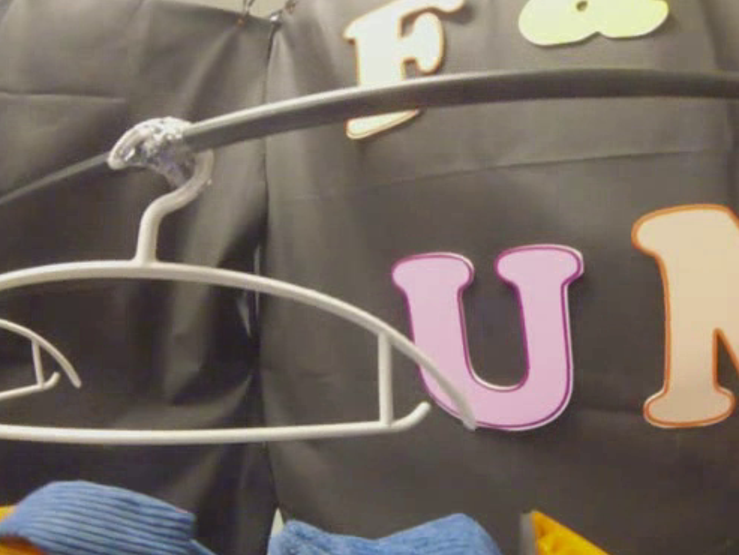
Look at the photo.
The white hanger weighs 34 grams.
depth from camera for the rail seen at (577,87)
7.9 inches
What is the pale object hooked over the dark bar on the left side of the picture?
A white clothes hanger
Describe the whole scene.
A white hanger hangs from a dark curved bar in front of a black cloth backdrop. Colourful cut-out letters are fixed to the backdrop, including a purple U. Blue and yellow-orange fabric shows along the bottom edge.
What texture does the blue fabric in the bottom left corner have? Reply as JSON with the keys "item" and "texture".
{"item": "blue fabric", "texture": "ribbed"}
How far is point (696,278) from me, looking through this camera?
18.3 inches
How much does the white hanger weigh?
The white hanger weighs 34 grams.
